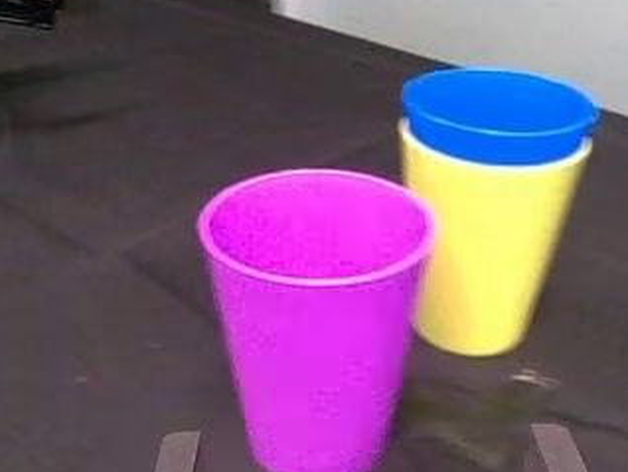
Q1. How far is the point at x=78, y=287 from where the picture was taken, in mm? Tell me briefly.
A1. From where the picture was taken, the point at x=78, y=287 is about 328 millimeters away.

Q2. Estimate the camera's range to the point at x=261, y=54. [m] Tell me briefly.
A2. From where the picture was taken, the point at x=261, y=54 is about 0.617 meters away.

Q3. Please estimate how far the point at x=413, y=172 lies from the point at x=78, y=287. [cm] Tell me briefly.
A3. The distance of the point at x=413, y=172 from the point at x=78, y=287 is about 15.4 centimeters.

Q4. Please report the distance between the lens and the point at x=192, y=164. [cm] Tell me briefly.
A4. Seen from the camera, the point at x=192, y=164 lies at a depth of 43.5 centimeters.

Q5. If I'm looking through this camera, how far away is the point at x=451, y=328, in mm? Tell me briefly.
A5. The distance between the lens and the point at x=451, y=328 is 284 millimeters.

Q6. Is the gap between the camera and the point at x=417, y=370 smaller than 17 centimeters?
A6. No

